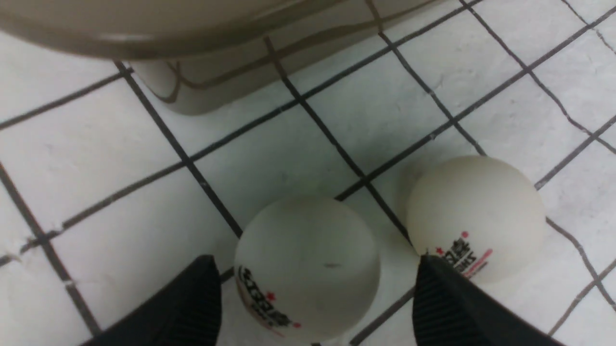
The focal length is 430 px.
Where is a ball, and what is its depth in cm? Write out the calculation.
Location: (306, 253)
Edges: (235, 269), (379, 269)
Size in pixels = 379 - 235 = 144 px
Actual size: about 3.8 cm
Depth = focal length * actual size / size in pixels = 430 * 3.8 / 144 = 11.3 cm
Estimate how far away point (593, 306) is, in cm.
15.6
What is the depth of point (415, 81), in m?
0.180
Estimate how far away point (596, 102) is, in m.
0.195
